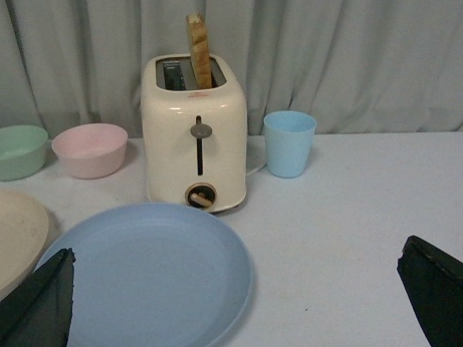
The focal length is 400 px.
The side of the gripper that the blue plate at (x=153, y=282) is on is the left.
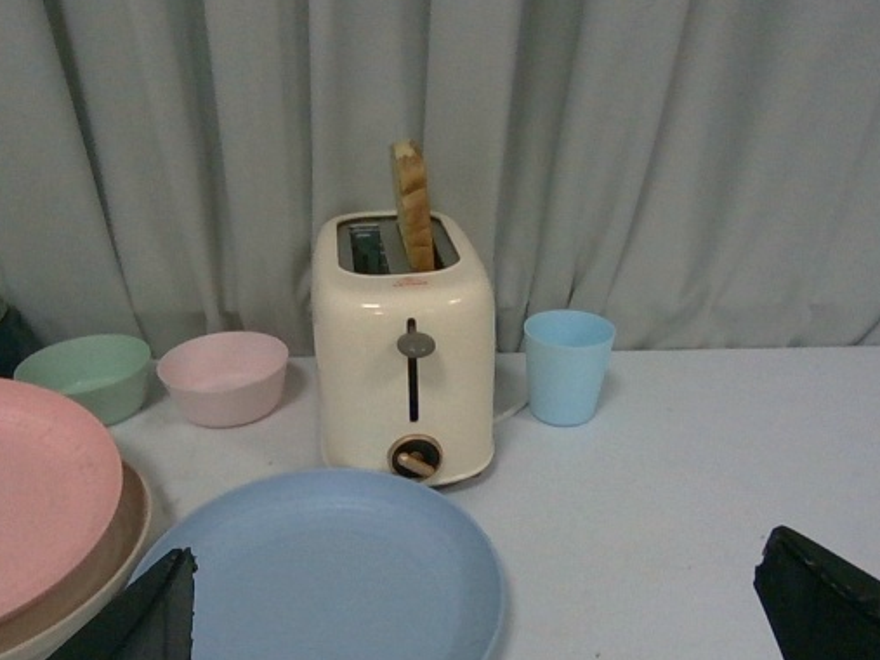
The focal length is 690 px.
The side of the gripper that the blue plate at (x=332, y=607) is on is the left.
